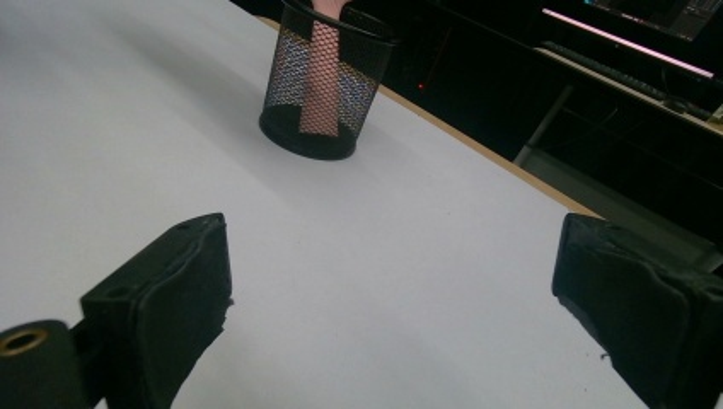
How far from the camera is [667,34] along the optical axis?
4.094 ft

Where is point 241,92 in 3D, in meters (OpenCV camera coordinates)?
(-0.109, -0.102, 0.338)

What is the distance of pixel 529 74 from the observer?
5.009 feet

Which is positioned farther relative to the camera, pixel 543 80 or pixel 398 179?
pixel 543 80

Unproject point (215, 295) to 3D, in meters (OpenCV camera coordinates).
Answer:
(-0.031, 0.019, 0.079)

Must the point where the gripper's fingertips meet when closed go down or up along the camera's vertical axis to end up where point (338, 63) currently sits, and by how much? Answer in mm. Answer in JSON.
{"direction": "up", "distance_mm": 100}

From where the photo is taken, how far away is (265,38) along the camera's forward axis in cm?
50.4

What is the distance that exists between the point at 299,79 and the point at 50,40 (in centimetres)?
20.9

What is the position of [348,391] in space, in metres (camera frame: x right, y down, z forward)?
(-0.005, 0.075, 0.148)

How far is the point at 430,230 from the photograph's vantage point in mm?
262

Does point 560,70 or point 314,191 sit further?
point 560,70

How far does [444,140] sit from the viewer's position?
1.395 feet

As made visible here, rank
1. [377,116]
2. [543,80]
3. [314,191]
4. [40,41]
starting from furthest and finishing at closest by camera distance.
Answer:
[543,80] → [377,116] → [40,41] → [314,191]

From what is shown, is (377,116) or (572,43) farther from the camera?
(572,43)

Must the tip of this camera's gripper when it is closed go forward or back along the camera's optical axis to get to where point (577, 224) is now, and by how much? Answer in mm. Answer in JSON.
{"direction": "back", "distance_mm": 31}

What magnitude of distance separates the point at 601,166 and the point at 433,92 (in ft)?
2.630

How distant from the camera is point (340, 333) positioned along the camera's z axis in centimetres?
16.8

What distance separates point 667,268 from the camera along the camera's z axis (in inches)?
2.53

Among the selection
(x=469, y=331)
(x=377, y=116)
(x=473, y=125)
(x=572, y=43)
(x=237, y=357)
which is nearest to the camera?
(x=237, y=357)

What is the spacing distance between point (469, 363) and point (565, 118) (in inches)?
64.25

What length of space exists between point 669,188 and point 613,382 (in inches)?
62.88

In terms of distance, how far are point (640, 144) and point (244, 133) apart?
64.57 inches

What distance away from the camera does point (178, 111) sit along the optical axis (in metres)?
0.272

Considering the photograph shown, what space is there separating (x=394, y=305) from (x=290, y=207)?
3.44 inches

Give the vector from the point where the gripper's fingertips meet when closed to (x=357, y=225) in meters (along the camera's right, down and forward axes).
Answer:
(-0.011, 0.007, 0.125)

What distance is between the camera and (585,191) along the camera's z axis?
5.093 feet

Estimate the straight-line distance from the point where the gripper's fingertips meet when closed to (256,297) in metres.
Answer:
0.087
